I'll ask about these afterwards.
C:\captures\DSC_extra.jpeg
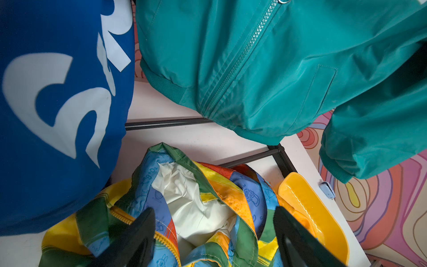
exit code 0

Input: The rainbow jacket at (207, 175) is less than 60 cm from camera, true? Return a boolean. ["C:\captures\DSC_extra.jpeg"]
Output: true
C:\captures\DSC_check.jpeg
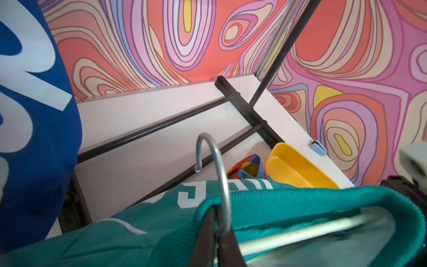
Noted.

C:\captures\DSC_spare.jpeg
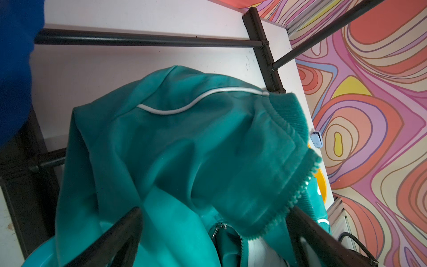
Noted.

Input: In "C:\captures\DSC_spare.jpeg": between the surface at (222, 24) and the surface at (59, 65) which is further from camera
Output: It would be the surface at (222, 24).
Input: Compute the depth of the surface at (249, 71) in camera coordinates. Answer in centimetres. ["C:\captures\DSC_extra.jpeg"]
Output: It's about 19.7 cm away.
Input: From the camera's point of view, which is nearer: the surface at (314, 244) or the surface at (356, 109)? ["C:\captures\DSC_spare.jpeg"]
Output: The surface at (314, 244), it seems.
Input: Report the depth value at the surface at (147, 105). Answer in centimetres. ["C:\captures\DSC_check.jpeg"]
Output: It's 50.4 cm away.
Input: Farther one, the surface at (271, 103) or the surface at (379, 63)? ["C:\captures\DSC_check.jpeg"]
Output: Looks like the surface at (271, 103).
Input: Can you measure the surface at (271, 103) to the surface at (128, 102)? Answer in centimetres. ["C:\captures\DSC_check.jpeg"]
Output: About 59.9 cm apart.
